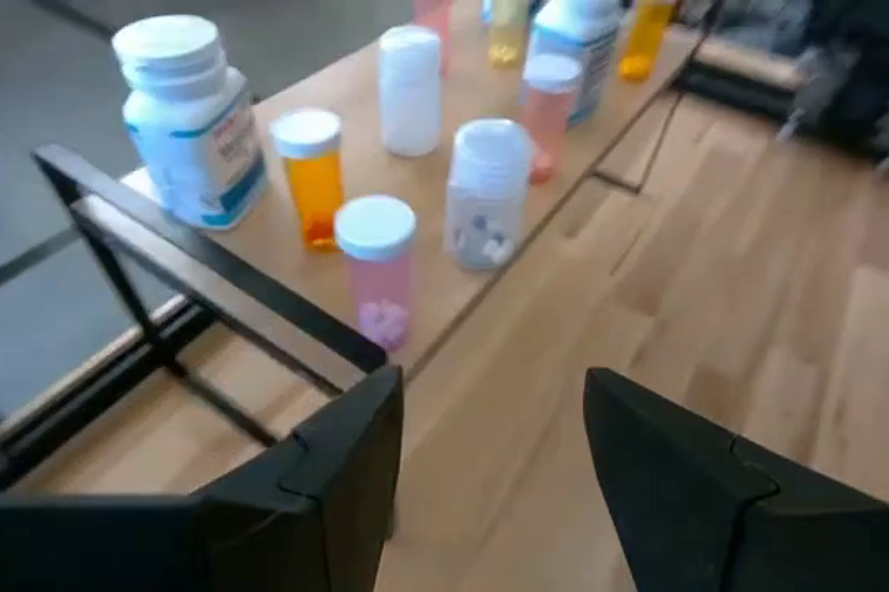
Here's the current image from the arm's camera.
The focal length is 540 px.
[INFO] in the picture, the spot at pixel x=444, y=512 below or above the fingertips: below
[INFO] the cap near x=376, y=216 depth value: 18.0cm
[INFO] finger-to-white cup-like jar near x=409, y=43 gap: 21.6cm
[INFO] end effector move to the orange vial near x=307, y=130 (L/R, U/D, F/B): left: 6.9cm, then up: 4.7cm, then forward: 12.3cm
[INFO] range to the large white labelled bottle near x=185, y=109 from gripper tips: 18.4cm
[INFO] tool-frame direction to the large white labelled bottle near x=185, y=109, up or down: up
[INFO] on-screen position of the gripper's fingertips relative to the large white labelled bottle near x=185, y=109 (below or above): below
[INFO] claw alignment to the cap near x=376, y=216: left: 3.7cm, then up: 2.1cm
